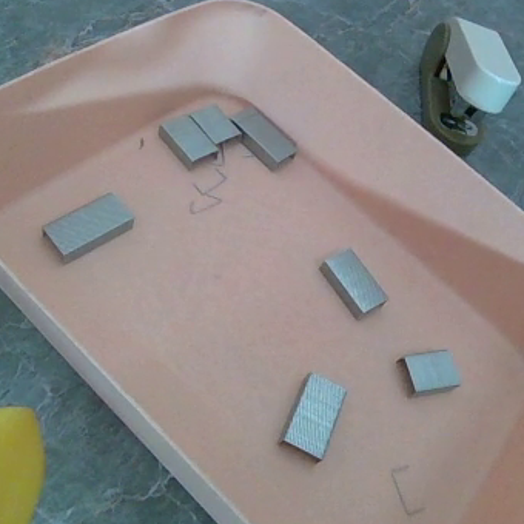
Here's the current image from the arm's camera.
Operator: Need the left-right offset of the salmon-pink shallow rectangular plastic tray at (194,319) wrt the fingertips. A rough figure will do.
Robot: It comes to 31 mm left.
Operator: how far do the fingers have to go forward to get to the salmon-pink shallow rectangular plastic tray at (194,319)
A rough figure will do.
Robot: Something like 85 mm.
